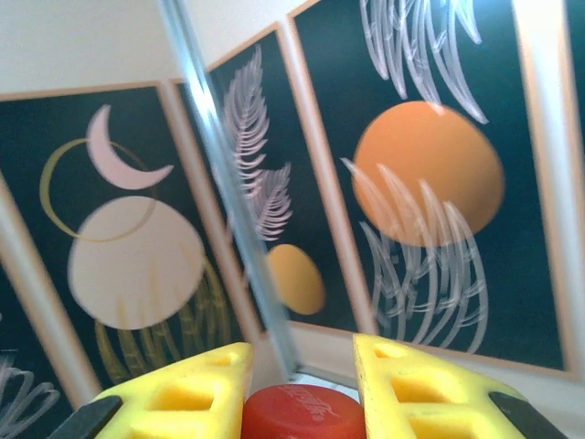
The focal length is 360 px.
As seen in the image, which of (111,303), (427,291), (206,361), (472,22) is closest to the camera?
(206,361)

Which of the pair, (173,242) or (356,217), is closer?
(356,217)

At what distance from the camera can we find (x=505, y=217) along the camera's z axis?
489mm

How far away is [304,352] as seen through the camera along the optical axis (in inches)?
35.42

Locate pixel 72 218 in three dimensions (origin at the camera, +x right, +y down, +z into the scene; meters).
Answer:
(-0.379, -0.009, 0.618)

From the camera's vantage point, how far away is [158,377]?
2.77 inches

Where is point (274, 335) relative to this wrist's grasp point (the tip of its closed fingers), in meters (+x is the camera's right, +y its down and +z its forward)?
(-0.046, 0.245, 0.808)

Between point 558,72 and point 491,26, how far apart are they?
0.09 metres

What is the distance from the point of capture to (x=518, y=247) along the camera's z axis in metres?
0.49

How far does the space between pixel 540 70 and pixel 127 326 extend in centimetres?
74.1

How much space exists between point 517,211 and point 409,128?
0.611ft

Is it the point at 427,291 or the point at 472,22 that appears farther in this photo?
the point at 427,291

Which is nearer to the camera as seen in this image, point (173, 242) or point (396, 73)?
point (396, 73)

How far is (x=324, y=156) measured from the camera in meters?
0.66

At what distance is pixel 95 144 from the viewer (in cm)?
65.2

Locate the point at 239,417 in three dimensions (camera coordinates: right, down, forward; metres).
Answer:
(-0.010, 0.036, 0.067)

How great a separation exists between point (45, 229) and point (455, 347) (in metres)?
0.72

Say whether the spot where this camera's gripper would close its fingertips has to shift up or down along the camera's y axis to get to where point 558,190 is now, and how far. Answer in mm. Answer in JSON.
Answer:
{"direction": "up", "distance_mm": 74}

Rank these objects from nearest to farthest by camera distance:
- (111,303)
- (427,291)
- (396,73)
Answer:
(396,73) → (427,291) → (111,303)

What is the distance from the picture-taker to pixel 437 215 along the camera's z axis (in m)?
0.55

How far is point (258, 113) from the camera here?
2.383 feet

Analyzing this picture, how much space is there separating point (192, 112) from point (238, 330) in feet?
1.66

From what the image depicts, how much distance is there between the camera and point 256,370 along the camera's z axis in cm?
86.4

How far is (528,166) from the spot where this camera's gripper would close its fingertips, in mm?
475

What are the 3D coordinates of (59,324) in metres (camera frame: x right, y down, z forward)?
(-0.386, 0.167, 0.593)

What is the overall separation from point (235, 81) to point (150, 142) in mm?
212

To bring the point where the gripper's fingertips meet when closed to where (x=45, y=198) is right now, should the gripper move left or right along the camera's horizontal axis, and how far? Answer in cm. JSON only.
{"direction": "left", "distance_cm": 41.1}
